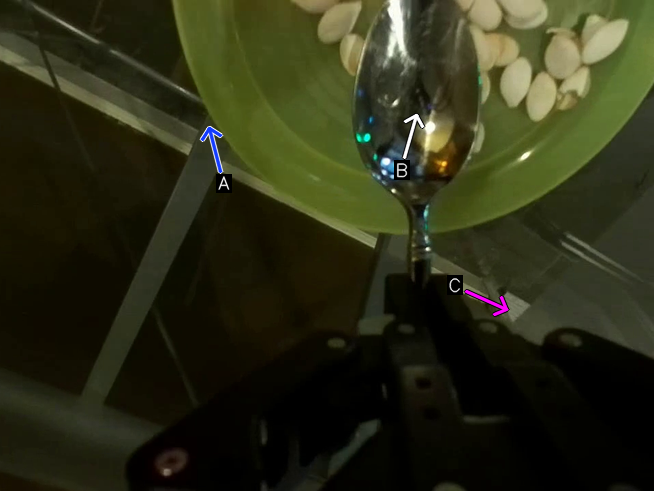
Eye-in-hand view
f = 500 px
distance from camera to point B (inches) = 6
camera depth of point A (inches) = 10
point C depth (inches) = 11
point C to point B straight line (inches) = 6
